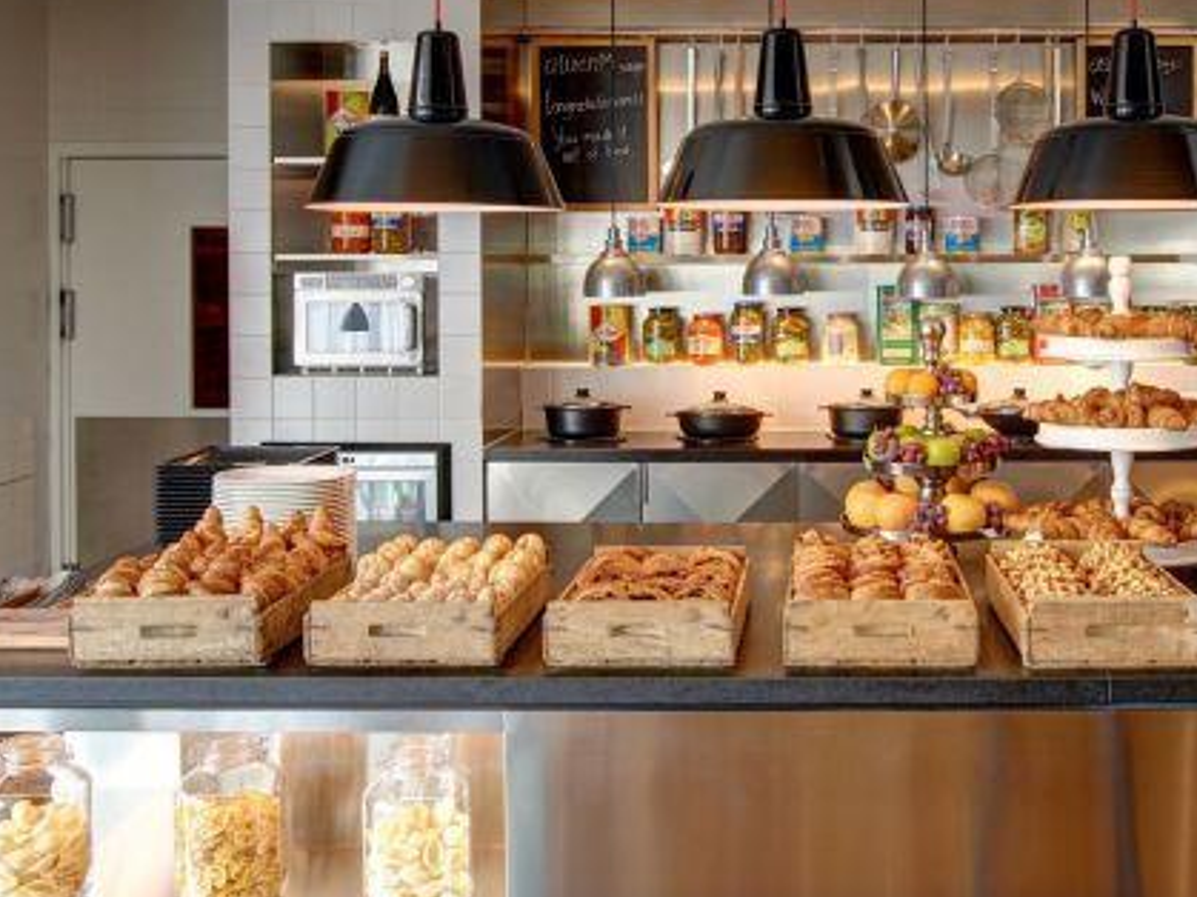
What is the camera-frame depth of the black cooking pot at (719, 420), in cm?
636.7
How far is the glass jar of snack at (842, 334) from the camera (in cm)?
697.7
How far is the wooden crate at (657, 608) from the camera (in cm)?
245.9
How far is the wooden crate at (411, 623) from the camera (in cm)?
246.5
